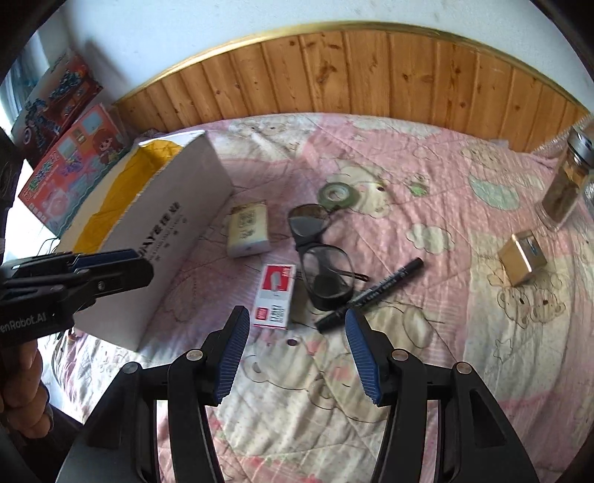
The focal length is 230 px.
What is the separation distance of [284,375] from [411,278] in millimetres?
165

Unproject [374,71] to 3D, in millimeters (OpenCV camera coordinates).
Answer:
(159, -371, 342)

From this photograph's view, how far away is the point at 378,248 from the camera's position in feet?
0.84

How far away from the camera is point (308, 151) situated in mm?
383

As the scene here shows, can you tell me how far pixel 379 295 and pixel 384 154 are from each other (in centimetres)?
26.0

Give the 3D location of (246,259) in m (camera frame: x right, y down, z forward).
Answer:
(-0.063, 0.010, 0.281)

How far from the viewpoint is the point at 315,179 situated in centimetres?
33.8

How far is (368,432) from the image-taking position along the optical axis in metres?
0.15

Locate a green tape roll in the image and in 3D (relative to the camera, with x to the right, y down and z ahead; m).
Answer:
(336,195), at (0.055, -0.078, 0.308)

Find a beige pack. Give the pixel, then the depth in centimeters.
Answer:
(249,230), 27.4 centimeters

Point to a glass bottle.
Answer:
(564, 186)

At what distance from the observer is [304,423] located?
168 millimetres

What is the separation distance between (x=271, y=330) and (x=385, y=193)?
233mm

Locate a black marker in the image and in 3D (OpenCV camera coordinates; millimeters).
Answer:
(371, 294), at (74, 41, 216)

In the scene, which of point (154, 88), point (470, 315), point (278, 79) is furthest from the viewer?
point (154, 88)

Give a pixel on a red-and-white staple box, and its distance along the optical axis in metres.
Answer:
(277,295), 0.230 metres

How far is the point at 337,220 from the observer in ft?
0.95

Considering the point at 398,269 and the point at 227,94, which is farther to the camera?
the point at 227,94

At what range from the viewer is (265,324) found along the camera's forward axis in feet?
0.71

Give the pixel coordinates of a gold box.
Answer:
(522, 258)

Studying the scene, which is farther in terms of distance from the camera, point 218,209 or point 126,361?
point 218,209

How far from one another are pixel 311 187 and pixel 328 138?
14.6 centimetres

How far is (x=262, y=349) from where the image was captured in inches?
8.55
